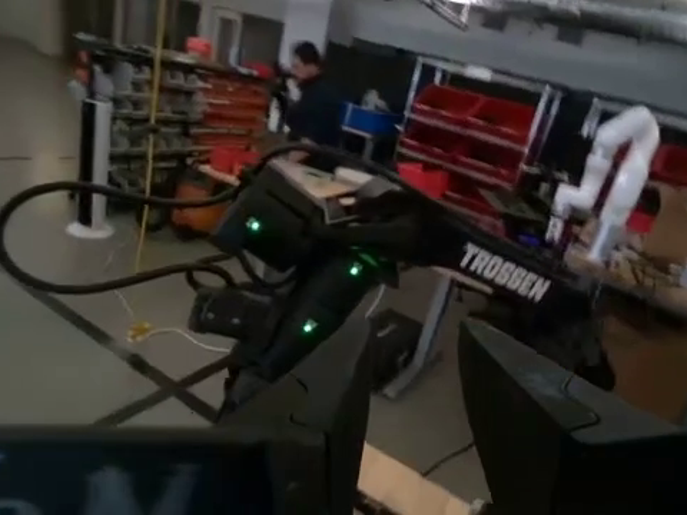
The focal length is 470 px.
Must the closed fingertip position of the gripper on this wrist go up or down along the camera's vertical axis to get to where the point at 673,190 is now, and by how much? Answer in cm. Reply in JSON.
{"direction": "up", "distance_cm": 32.6}

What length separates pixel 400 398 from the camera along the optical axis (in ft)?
7.762

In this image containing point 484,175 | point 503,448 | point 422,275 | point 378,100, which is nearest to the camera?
point 503,448

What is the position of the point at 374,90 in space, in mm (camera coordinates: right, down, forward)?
(308, -1630, 4530)

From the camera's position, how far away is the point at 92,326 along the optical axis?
7.973 feet

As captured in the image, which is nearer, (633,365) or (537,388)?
(537,388)

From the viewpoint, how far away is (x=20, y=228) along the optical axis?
10.744 feet

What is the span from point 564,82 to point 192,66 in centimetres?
323.6

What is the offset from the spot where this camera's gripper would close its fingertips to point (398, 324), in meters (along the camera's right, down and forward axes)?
(0.304, 0.364, 2.554)

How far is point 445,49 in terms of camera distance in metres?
4.364

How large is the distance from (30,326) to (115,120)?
5.796ft

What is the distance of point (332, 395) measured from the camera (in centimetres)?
6.8

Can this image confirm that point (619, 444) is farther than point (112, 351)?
No

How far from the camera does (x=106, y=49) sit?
325.5 cm

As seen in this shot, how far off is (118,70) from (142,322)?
1911mm

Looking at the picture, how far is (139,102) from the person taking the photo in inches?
140.84

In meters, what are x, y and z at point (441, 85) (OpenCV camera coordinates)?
(0.925, -1.619, 4.296)

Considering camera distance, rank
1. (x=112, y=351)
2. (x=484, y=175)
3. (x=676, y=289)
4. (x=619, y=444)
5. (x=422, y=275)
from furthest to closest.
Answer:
(x=484, y=175), (x=422, y=275), (x=112, y=351), (x=676, y=289), (x=619, y=444)

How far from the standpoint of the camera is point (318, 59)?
178.22 inches

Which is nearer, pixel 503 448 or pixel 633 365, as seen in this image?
pixel 503 448

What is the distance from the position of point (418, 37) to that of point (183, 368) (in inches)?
146.43

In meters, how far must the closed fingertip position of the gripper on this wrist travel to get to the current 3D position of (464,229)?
0.269

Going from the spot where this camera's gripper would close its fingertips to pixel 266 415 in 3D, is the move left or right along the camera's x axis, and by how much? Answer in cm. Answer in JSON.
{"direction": "left", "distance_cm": 2.9}

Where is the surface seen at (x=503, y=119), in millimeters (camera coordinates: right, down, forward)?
(1402, -1211, 3966)

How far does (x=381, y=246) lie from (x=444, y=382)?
7.866 ft

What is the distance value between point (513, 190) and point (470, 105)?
0.982 metres

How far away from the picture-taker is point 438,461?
79.04 inches
